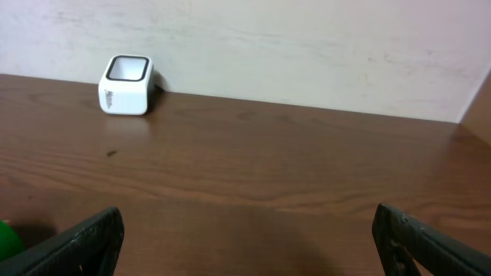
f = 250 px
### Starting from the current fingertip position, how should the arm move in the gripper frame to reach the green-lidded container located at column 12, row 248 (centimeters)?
19.7 cm to the left / 10.3 cm down / 7.9 cm forward.

